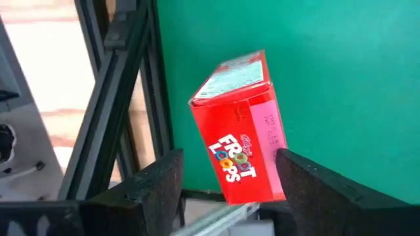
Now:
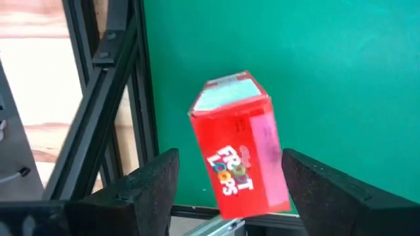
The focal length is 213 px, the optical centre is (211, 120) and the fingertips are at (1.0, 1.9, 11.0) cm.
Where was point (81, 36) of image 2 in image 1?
[91, 17]
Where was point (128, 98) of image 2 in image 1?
[141, 82]
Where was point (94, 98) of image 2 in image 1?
[106, 85]
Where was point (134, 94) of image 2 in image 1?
[146, 78]
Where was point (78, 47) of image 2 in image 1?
[88, 29]
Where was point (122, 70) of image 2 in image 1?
[134, 53]
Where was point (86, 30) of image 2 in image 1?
[95, 10]
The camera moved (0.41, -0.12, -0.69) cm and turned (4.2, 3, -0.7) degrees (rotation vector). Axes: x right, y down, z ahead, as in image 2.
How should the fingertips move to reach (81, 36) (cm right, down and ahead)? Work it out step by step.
Same point in image 1: (91, 17)
Lens distortion: small
Without the rotation = (91, 17) rotated by (-4.2, -3, 0.7) degrees = (81, 31)
Shift in y = 31 − 36 = -5 px, too small to triangulate
Depth by eye ≈ 20.9 cm
Right of the camera ≈ -12.9 cm
Down from the camera ≈ -8.3 cm
Offset = (right, down, depth) − fingertips = (-12.9, -8.3, 20.9) − (1.0, 1.9, 11.0) = (-13.9, -10.2, 9.9) cm
Between the fingers? no
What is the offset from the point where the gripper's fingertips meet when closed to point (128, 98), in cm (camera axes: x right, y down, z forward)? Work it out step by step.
Same point in image 1: (141, 82)
Lens distortion: small
Without the rotation = (141, 82) rotated by (-4.2, -3, 0.7) degrees = (130, 96)
Shift in x = 130 − 128 = 2 px, too small to triangulate
Depth by eye ≈ 23.1 cm
Right of the camera = (x − centre x) × depth ÷ focal length = (128 − 211) × 23.1 ÷ 213 = -9.0 cm
Down from the camera = (y − centre y) × depth ÷ focal length = (98 − 120) × 23.1 ÷ 213 = -2.4 cm
Offset = (right, down, depth) − fingertips = (-9.0, -2.4, 23.1) − (1.0, 1.9, 11.0) = (-10.0, -4.3, 12.1) cm
Between the fingers? no
